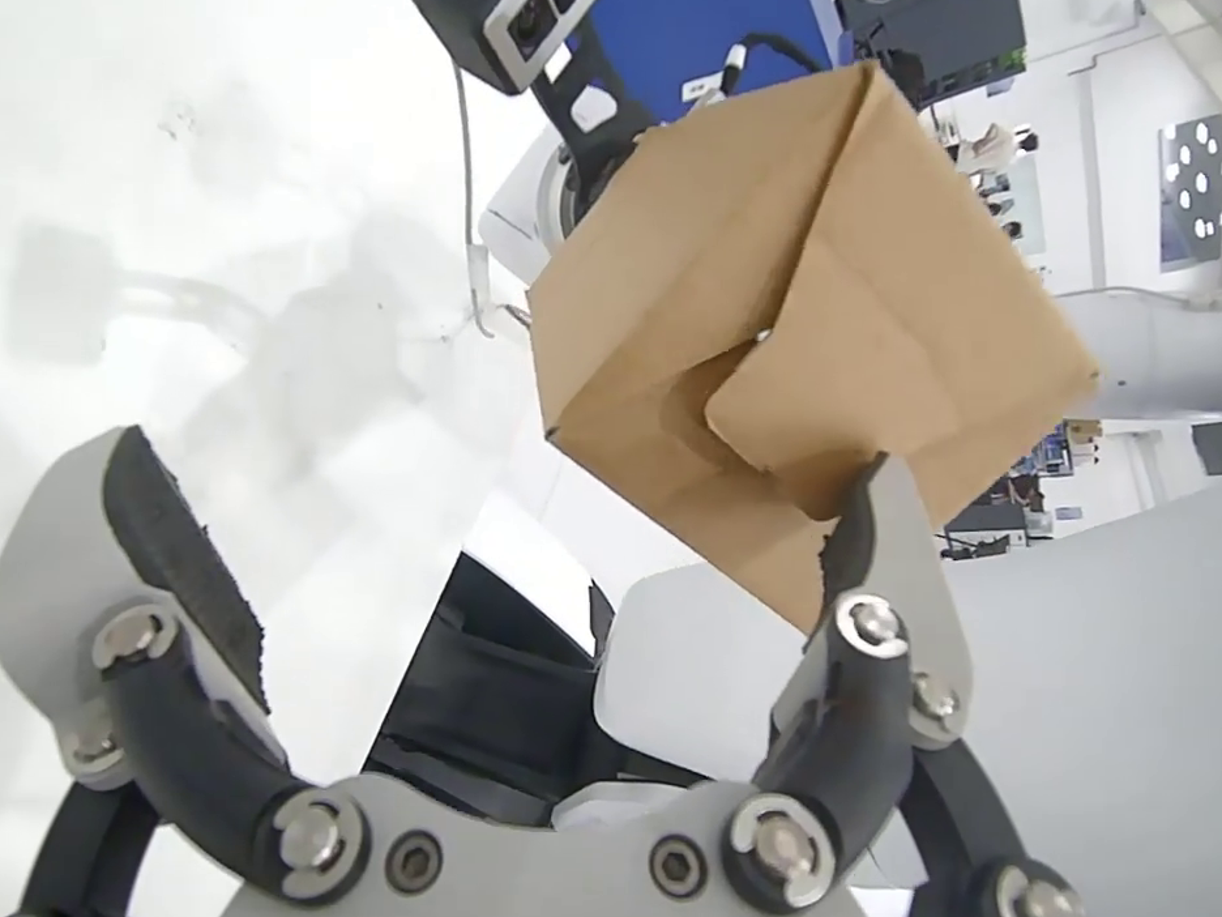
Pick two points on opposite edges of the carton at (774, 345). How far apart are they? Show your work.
True span: about 8.4 cm
Edge pixels: (604, 480), (973, 189)
Span in the image = sqrt((973 - 604)^2 + (480 - 189)^2) = 470 px
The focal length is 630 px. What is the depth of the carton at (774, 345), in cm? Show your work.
Distance from the camera = focal length * true span / span in the image = 630 * 8.4 / 470 = 11.3 cm
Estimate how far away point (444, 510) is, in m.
0.415
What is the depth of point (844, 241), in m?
0.106
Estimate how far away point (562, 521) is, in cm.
170.9
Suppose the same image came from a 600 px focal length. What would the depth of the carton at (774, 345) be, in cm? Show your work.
Distance from the camera = focal length * true span / span in the image = 600 * 8.4 / 470 = 10.7 cm
